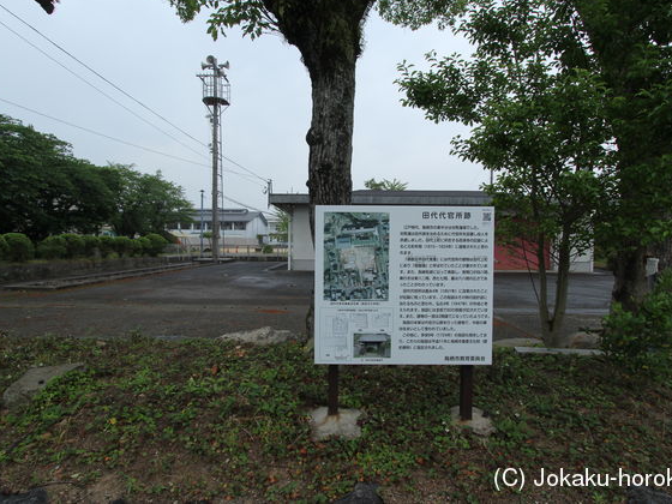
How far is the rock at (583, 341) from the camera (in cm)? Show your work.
Edges: (568, 339), (599, 342)
Real size: about 35.2 cm
Apparent size = sqrt((599 - 568)^2 + (342 - 339)^2) = 31 px
Focal length: about 360 px
Distance from the camera = focal length * real size / apparent size = 360 * 35.2 / 31 = 408.8 cm
